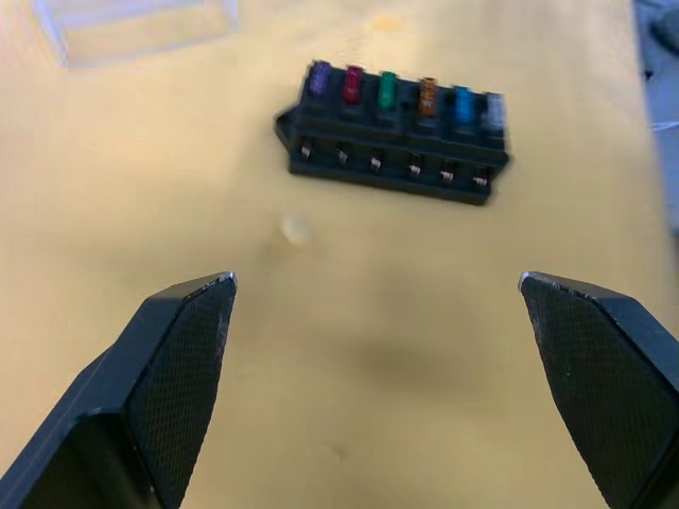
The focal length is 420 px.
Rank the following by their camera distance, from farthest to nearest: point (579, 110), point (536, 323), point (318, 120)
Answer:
point (579, 110) > point (318, 120) > point (536, 323)

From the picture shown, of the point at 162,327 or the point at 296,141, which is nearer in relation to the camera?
the point at 162,327

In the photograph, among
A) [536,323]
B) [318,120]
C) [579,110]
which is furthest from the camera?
[579,110]

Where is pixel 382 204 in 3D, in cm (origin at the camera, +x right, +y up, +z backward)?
(1.9, 2.2, -18.4)

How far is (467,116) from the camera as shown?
0.178m

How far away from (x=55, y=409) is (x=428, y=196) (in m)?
0.161

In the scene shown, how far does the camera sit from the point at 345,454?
0.112 metres

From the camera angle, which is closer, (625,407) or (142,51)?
(625,407)

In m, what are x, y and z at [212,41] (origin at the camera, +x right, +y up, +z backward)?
(-0.066, 0.111, -0.216)

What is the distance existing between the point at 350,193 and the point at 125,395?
14.0 cm

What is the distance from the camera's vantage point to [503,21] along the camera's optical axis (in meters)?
0.263

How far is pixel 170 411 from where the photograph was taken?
0.065 m

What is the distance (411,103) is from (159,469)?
0.165 metres

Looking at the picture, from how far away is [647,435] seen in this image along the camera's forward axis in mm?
61

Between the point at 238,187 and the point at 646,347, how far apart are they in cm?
15.0

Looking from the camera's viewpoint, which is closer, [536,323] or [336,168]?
[536,323]

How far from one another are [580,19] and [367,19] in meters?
0.152

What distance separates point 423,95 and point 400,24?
9.7cm

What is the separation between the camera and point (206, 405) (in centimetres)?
7.8

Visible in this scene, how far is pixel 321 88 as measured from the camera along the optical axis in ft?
0.581

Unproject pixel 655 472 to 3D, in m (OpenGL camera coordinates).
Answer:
(0.048, -0.033, -0.062)

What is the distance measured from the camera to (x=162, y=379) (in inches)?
2.48

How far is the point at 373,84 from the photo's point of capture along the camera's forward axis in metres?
0.185
